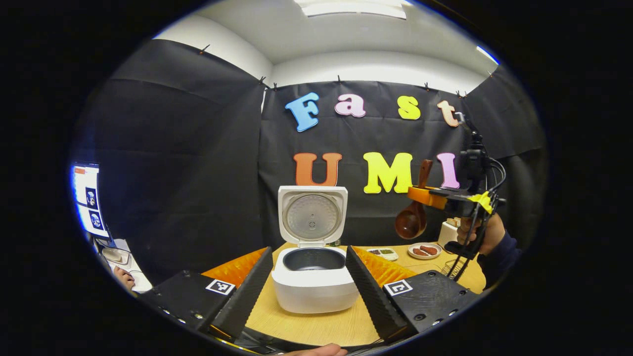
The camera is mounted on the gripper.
- distance the wooden spoon located at <414, 210> and the spot at <347, 99>
(Unit: cm) Reply in plain English.
- Straight-line distance, the wooden spoon located at <414, 210> to the spot at <347, 99>: 109.5 cm.
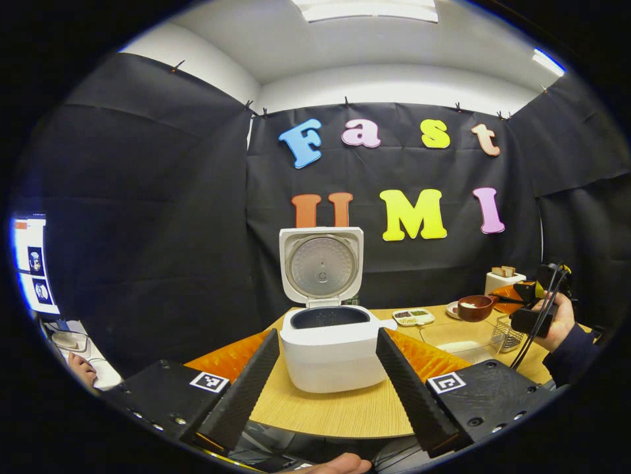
- distance the white rice cooker located at <330, 343> and the spot at <378, 226>
(Unit: cm) Reply in plain English.
- Straight-line distance, the white rice cooker located at <330, 343> to the spot at <378, 226>: 85.5 cm.
